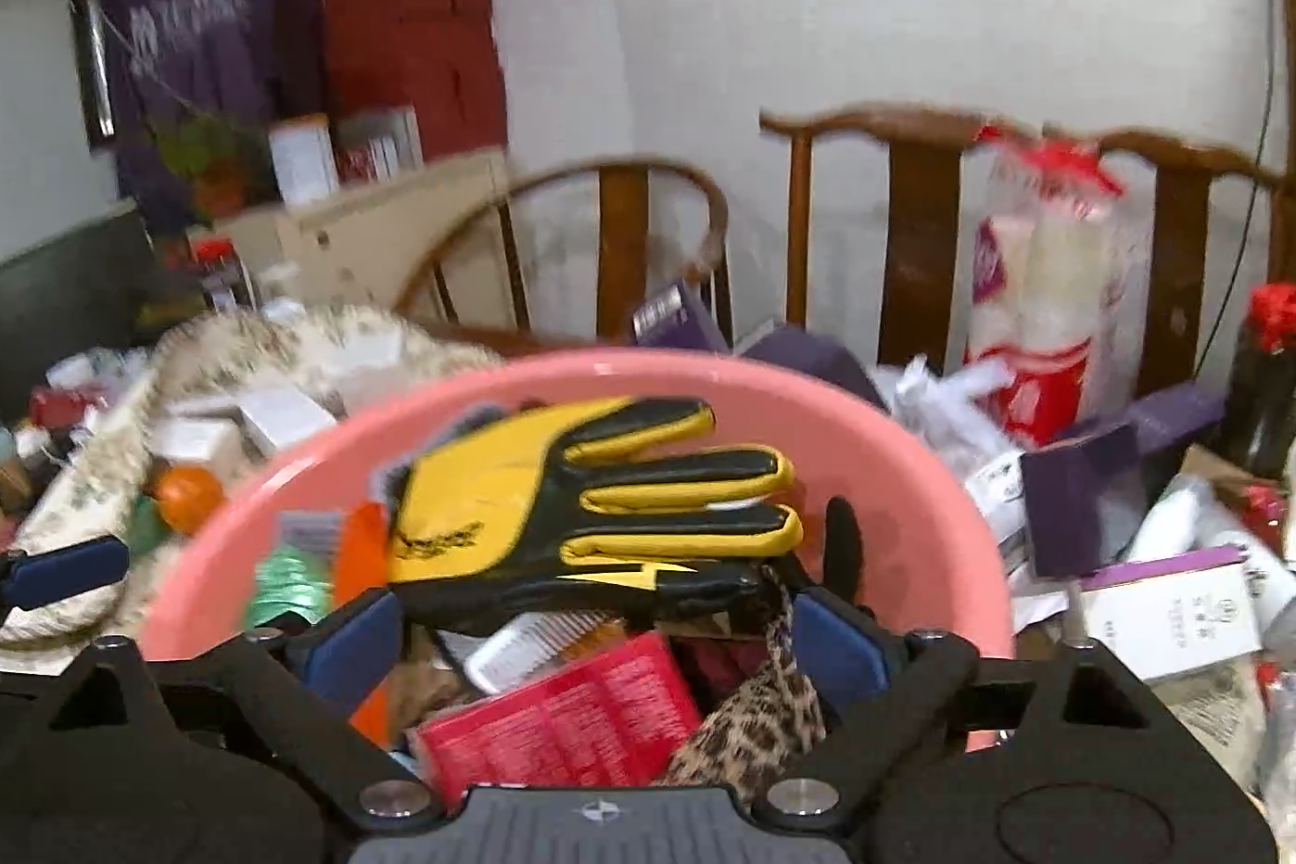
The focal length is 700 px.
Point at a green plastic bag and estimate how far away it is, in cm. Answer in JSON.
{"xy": [288, 584], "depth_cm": 25.4}
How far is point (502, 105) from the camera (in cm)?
154.7
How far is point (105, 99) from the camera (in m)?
1.241
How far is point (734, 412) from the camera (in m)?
0.363
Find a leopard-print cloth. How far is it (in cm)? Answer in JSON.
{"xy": [764, 709], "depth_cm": 20.5}
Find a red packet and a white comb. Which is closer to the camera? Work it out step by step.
Red packet: at (571, 720), depth ~ 21.4 cm
White comb: at (525, 646), depth ~ 24.5 cm
Compare the depths: 21.4 < 24.5
Closer to the camera: red packet
